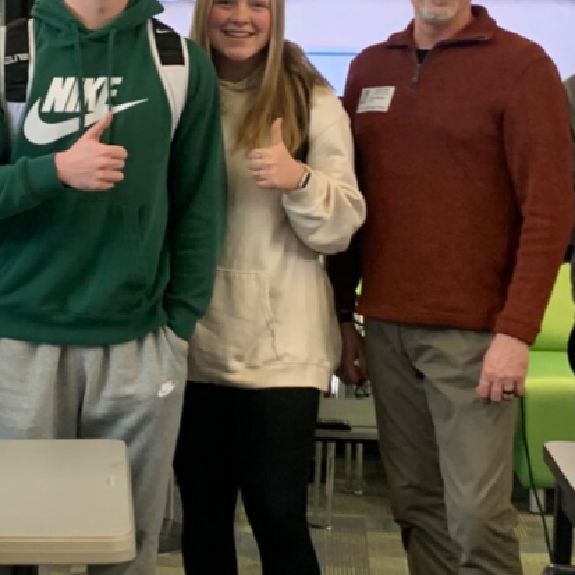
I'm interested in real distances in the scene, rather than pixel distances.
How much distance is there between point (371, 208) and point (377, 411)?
1.32ft

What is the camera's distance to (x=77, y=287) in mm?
2234

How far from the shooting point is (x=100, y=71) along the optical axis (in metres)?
2.26

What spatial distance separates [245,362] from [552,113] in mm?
707

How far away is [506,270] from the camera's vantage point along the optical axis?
2.46 metres

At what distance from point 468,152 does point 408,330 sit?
347mm

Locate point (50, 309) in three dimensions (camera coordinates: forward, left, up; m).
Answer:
(2.23, 0.41, -0.04)

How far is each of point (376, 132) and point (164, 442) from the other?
0.70 meters

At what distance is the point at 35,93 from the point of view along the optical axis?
225cm

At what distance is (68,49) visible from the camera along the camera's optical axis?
2.26 m

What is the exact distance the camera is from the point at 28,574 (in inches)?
73.5

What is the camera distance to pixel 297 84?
246cm

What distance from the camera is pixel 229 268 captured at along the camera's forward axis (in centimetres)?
243

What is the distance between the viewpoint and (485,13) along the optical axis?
249 cm

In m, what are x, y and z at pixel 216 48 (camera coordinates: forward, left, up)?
(2.46, 0.13, 0.45)

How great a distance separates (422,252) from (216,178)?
41 centimetres

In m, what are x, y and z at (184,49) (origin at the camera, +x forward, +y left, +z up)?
(2.31, 0.18, 0.42)

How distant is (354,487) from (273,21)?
2647 millimetres
